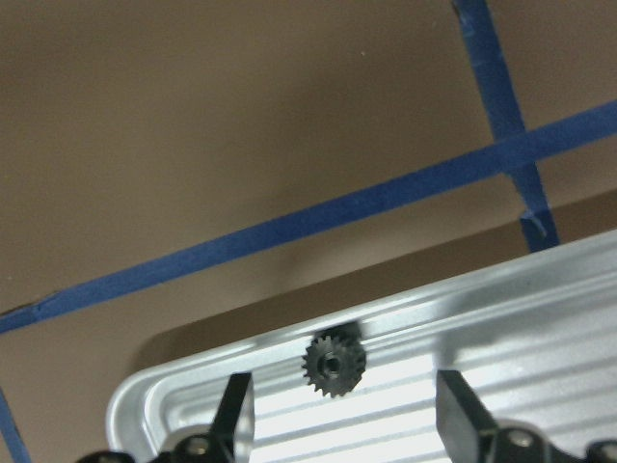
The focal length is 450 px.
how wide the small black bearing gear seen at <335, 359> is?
0.8 inches

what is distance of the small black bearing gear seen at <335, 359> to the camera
6.2 inches

